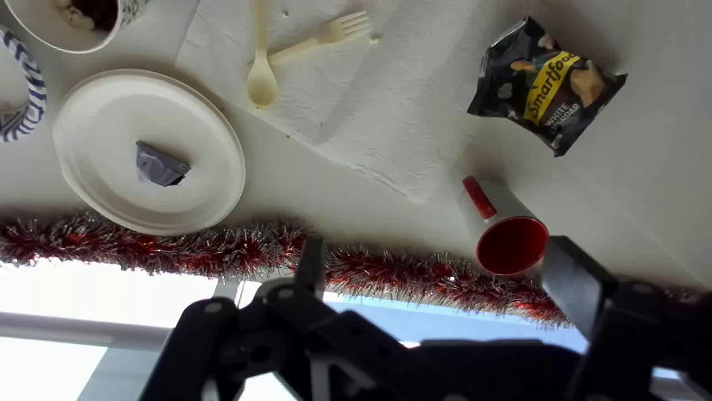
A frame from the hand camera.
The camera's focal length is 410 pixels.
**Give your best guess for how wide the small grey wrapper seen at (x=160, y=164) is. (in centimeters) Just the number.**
4.3

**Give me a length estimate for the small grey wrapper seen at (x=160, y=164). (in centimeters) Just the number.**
6.6

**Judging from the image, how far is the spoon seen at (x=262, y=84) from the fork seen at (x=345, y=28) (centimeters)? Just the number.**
11.6

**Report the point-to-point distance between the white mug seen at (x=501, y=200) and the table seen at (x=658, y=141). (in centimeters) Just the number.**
24.3

